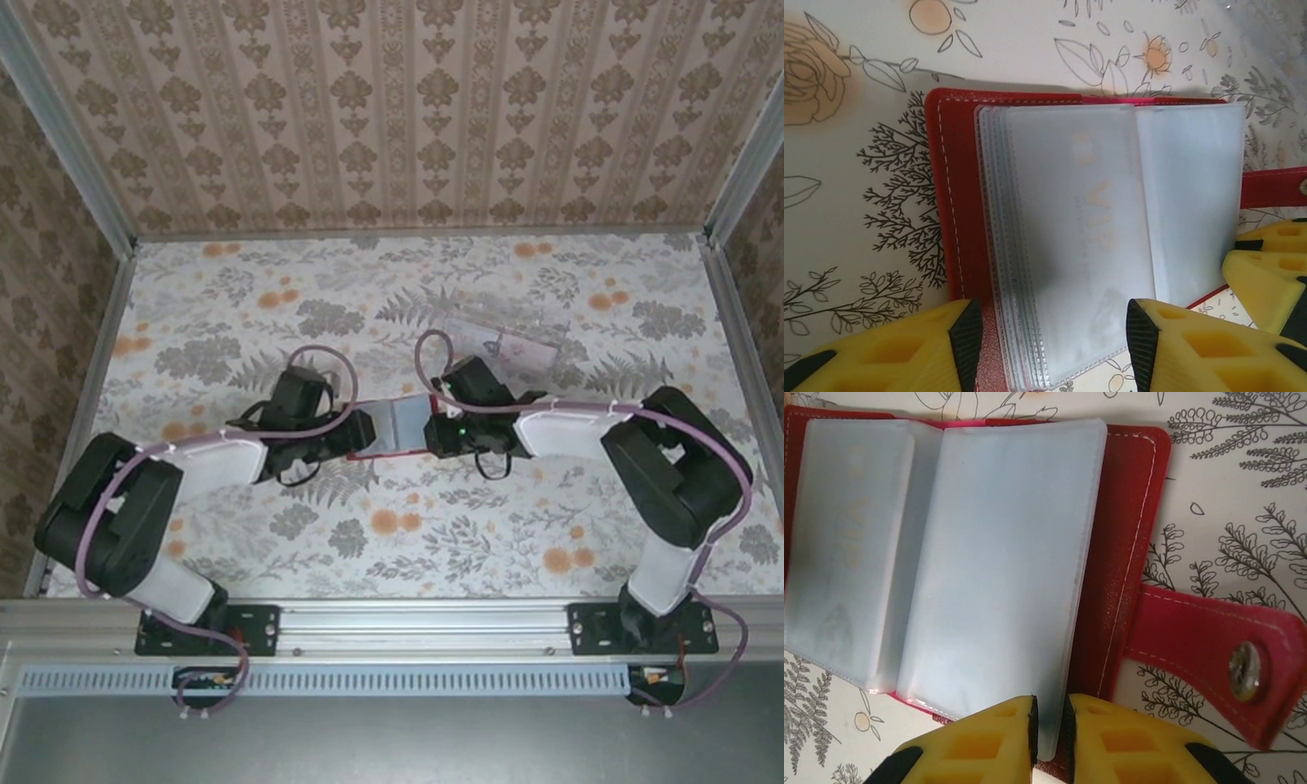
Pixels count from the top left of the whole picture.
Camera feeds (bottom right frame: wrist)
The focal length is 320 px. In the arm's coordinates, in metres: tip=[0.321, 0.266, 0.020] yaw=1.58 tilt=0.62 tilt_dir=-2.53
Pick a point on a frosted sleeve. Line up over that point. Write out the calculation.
Frosted sleeve: at (1021, 572)
Spot straight below the gripper: (1052, 708)
Gap right in the picture ≈ -0.006 m
Gap up in the picture ≈ 0.039 m
Picture right, in the arm's axes = (cos(yaw), sin(yaw)) = (cos(1.58), sin(1.58)) = (-0.009, 1.000)
Picture up, in the arm's axes = (-sin(yaw), cos(yaw)) = (-1.000, -0.009)
Move = gap right × picture right + gap up × picture up = -0.006 × (-0.009, 1.000) + 0.039 × (-1.000, -0.009) = (-0.039, -0.006) m
Goal = tip + move = (0.321, 0.266) + (-0.039, -0.006) = (0.282, 0.260) m
Length of the move = √((-0.039)² + (-0.006)²) = 0.039 m
Lined up before the move (within 0.02 m)? 0.039 ≥ 0.02, so no
